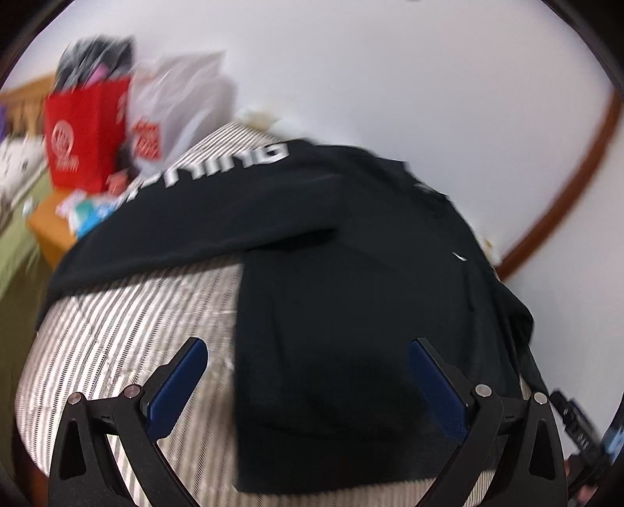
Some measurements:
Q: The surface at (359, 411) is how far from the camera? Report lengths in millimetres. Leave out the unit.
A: 183
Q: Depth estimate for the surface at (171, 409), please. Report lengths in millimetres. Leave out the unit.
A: 66
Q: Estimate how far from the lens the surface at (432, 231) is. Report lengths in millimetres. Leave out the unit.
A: 484
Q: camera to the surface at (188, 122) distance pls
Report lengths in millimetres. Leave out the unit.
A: 426
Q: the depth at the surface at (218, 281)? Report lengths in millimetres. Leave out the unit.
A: 220
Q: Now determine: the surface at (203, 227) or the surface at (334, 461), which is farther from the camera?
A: surface at (203, 227)
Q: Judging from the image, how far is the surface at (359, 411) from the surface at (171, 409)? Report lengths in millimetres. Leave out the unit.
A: 169
